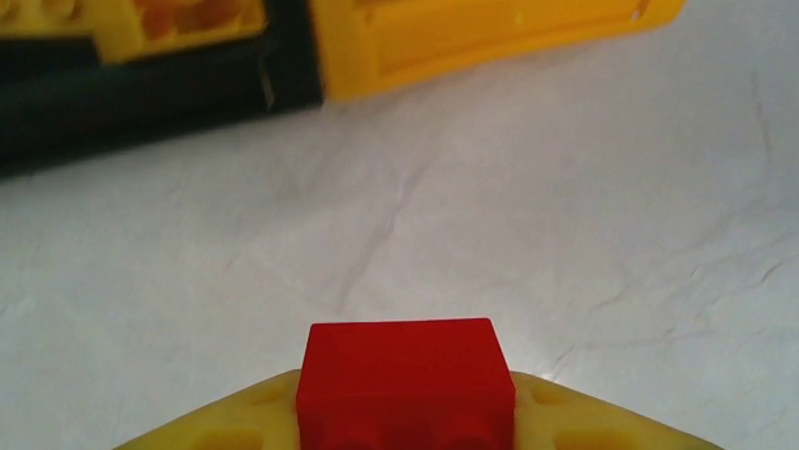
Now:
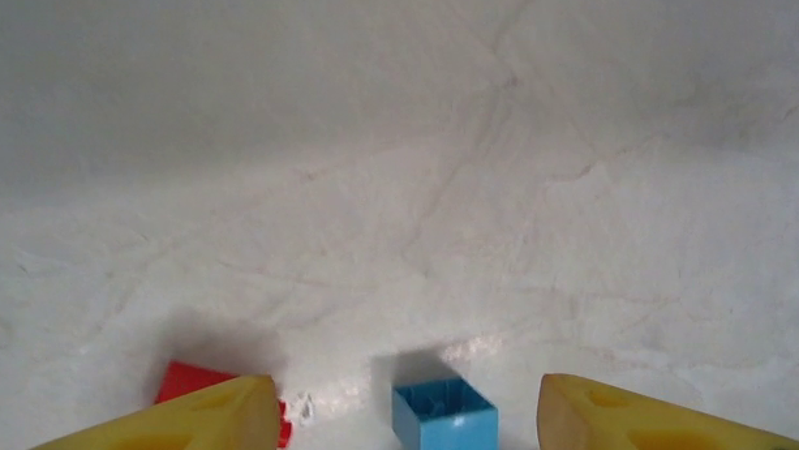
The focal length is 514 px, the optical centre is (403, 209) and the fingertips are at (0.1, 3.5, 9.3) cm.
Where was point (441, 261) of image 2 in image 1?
out of view
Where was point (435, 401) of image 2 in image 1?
out of view
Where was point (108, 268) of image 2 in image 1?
out of view
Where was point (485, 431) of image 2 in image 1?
out of view
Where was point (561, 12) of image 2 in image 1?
[420, 246]
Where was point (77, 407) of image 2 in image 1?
out of view
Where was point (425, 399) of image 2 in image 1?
out of view
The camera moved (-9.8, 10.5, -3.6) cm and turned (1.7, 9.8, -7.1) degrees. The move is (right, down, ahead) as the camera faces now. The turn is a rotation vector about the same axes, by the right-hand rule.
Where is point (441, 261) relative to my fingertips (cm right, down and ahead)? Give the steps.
In image 1: out of view, so can't triangulate
Depth ≈ 21.4 cm
Right of the camera = (x - centre x) * depth / focal length = (441 - 403) * 21.4 / 514 = 1.6 cm
Down from the camera = (y - centre y) * depth / focal length = (261 - 209) * 21.4 / 514 = 2.2 cm
Offset = (right, down, depth) - fingertips = (1.6, 2.2, 21.4) - (0.1, 3.5, 9.3) = (1.5, -1.3, 12.1) cm
Would the fingertips close on that exact spot? no
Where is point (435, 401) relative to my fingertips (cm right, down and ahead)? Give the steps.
In image 1: out of view, so can't triangulate
Depth ≈ 21.4 cm
Right of the camera = (x - centre x) * depth / focal length = (435 - 403) * 21.4 / 514 = 1.3 cm
Down from the camera = (y - centre y) * depth / focal length = (401 - 209) * 21.4 / 514 = 8.0 cm
Offset = (right, down, depth) - fingertips = (1.3, 8.0, 21.4) - (0.1, 3.5, 9.3) = (1.2, 4.5, 12.1) cm
Would the fingertips close on that exact spot? no
